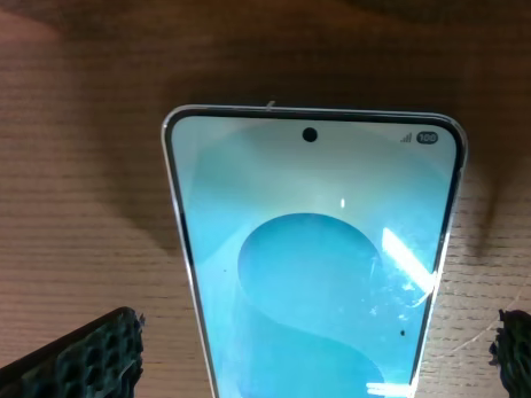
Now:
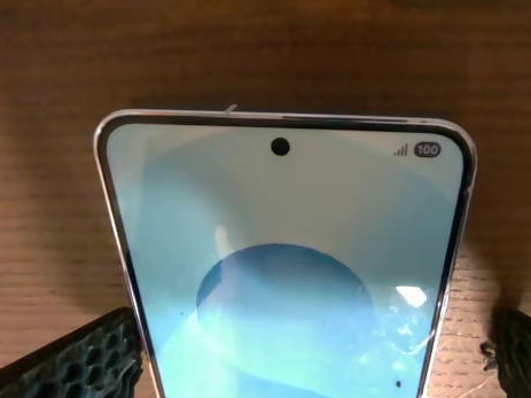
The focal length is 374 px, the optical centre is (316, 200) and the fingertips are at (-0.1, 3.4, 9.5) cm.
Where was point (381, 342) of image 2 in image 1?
[388, 296]
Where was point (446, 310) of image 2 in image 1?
[444, 272]
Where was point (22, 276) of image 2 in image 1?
[95, 240]
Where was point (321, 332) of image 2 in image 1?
[336, 287]
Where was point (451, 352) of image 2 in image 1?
[448, 309]
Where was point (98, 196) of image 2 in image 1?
[161, 175]
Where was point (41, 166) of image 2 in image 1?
[115, 149]
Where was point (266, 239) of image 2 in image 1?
[296, 208]
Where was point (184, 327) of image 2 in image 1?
[226, 281]
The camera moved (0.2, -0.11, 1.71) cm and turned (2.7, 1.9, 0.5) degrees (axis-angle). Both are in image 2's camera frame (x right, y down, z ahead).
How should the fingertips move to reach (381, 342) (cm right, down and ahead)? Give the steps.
Match in image 1: (388, 296)
Lens distortion: small
Without the rotation = (388, 296) rotated by (-2.7, -1.9, -0.5) degrees = (377, 314)
Shift in y = 314 - 342 = -28 px
Pixels from centre = 314 - 200 = 114 px
Depth = (focal length * move down - pixels from centre * move ahead) / shift = (374 * (-0.11) - 114 * 1.71) / (-28) = (-41.14 - 194.94) / (-28) = -236.08 / (-28) = 8.4 cm
Right of the camera = (x - centre x) * depth / focal length = (381 - 316) * 8.4 / 374 = 1.5 cm
Down from the camera = (y - centre y) * depth / focal length = (342 - 200) * 8.4 / 374 = 3.2 cm
Offset = (right, down, depth) - fingertips = (1.5, 3.2, 8.4) - (-0.1, 3.4, 9.5) = (1.6, -0.2, -1.1) cm
Between the fingers? yes
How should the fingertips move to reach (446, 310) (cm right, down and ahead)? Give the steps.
Match in image 1: (444, 272)
Lens distortion: small
Without the rotation = (444, 272) rotated by (-2.7, -1.9, -0.5) degrees = (432, 289)
Shift in y = 289 - 310 = -21 px
Pixels from centre = 289 - 200 = 89 px
Depth = (focal length * move down - pixels from centre * move ahead) / shift = (374 * (-0.11) - 89 * 1.71) / (-21) = (-41.14 - 152.19) / (-21) = -193.33 / (-21) = 9.2 cm
Right of the camera = (x - centre x) * depth / focal length = (446 - 316) * 9.2 / 374 = 3.2 cm
Down from the camera = (y - centre y) * depth / focal length = (310 - 200) * 9.2 / 374 = 2.7 cm
Offset = (right, down, depth) - fingertips = (3.2, 2.7, 9.2) - (-0.1, 3.4, 9.5) = (3.3, -0.7, -0.3) cm
Between the fingers? maybe
